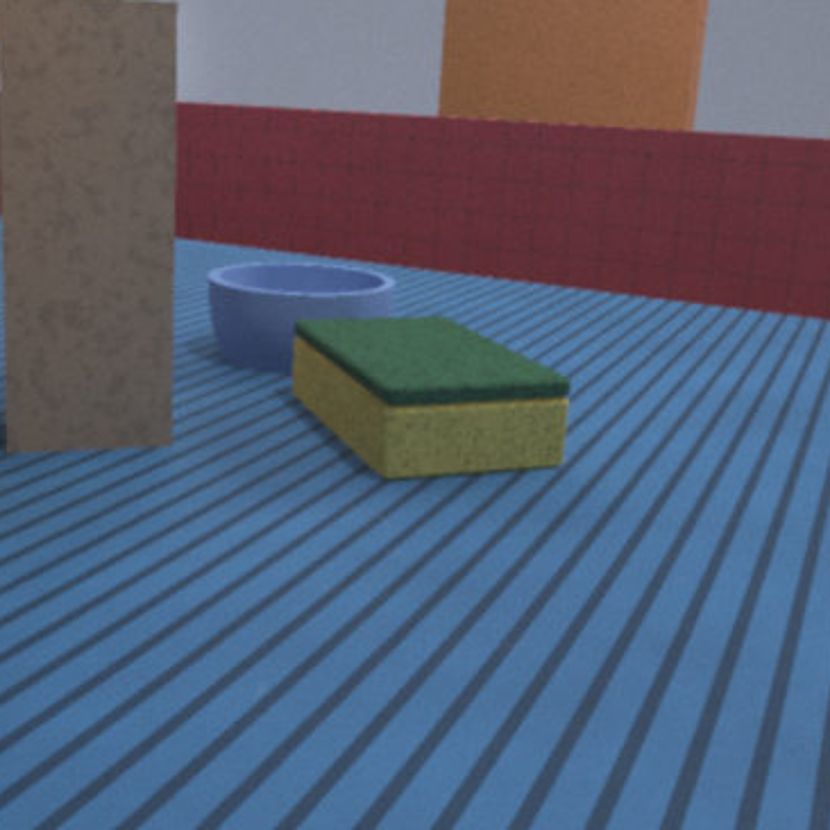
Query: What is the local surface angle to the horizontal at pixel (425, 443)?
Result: about 90 degrees
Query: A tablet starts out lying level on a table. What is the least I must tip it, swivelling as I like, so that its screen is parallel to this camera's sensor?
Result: about 73 degrees
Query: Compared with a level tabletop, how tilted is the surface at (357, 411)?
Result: about 90 degrees
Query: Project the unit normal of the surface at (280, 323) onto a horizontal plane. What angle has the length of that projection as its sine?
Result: about 84 degrees
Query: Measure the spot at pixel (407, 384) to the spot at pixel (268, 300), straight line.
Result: about 128mm
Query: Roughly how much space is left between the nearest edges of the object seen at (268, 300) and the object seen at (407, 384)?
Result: about 22mm
